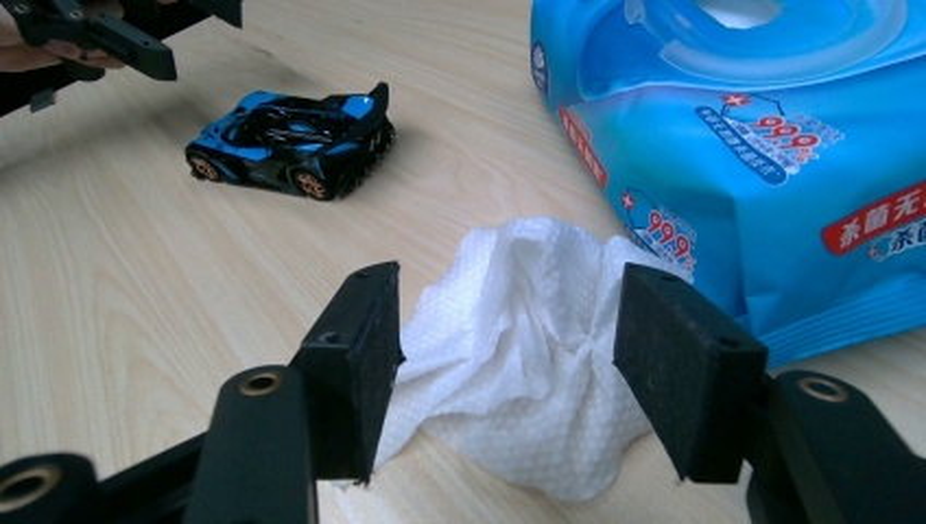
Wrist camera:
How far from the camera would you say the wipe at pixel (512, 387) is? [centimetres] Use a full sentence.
The depth of the wipe at pixel (512, 387) is 14.9 centimetres.
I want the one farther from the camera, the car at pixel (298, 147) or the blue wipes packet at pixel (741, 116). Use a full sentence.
Between the car at pixel (298, 147) and the blue wipes packet at pixel (741, 116), the one lying at greater depth is the car.
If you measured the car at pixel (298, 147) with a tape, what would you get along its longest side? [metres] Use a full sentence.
Taking its longest dimension, the car at pixel (298, 147) measures about 0.129 metres.
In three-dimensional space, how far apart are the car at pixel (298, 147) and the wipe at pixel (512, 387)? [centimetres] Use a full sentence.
The car at pixel (298, 147) and the wipe at pixel (512, 387) are 18.1 centimetres apart.
